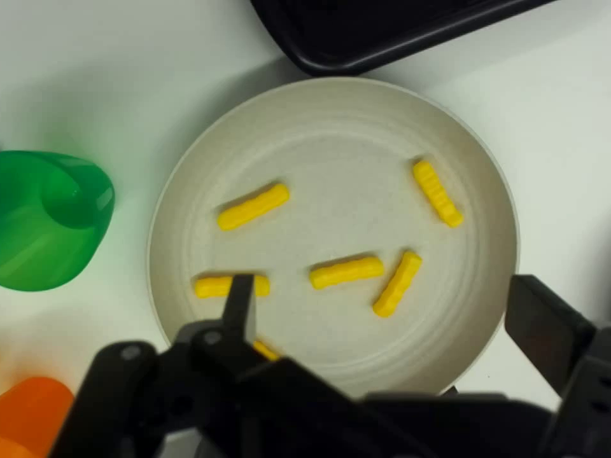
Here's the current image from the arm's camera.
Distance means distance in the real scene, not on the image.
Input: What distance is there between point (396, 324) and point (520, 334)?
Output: approx. 216 millimeters
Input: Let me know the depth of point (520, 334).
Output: approx. 151 millimeters
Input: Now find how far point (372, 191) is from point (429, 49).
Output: approx. 102 millimeters
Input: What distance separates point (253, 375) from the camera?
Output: approx. 93 millimeters
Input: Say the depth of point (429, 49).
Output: approx. 319 millimeters
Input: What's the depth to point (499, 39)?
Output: approx. 322 millimeters
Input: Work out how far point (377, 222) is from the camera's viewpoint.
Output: approx. 339 millimeters
